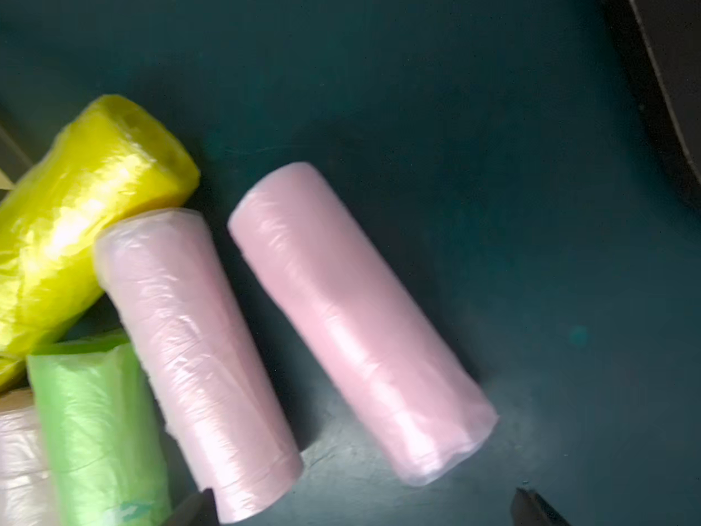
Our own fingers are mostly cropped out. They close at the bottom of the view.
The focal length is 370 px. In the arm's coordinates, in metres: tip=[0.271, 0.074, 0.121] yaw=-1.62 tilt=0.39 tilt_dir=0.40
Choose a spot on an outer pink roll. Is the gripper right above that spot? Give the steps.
Outer pink roll: at (359, 318)
Going straight down, the gripper lands at: (382, 418)
Error right in the image ≈ -0.010 m
Error up in the image ≈ 0.039 m
Image right, in the arm's axes = (cos(yaw), sin(yaw)) = (cos(-1.62), sin(-1.62)) = (-0.049, -0.999)
Image up, in the arm's axes = (-sin(yaw), cos(yaw)) = (0.999, -0.049)
Move = error right * image right + error up * image up = -0.010 * (-0.049, -0.999) + 0.039 * (0.999, -0.049) = (0.039, 0.008) m
New position = tip + move = (0.271, 0.074) + (0.039, 0.008) = (0.310, 0.082) m
Distance to move = sqrt(0.039^2 + 0.008^2) = 0.040 m
Lined up (within 0.02 m)? 0.040 >= 0.02, so no
